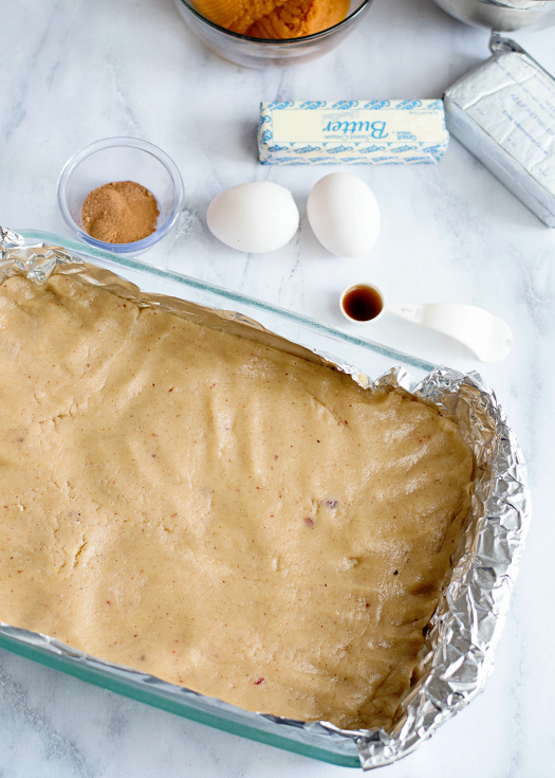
the brown spice how wide
Reply in plain English.
From the image, the width of the brown spice is estimated at 47 millimetres.
the small glass bowl seen at (121, 169), width
Reply in plain English.
The physical width of the small glass bowl seen at (121, 169) comes out to 79 millimetres.
What would the white measuring spoon measure tip to tip? Reply in plain English.
The length of the white measuring spoon is about 107 millimetres.
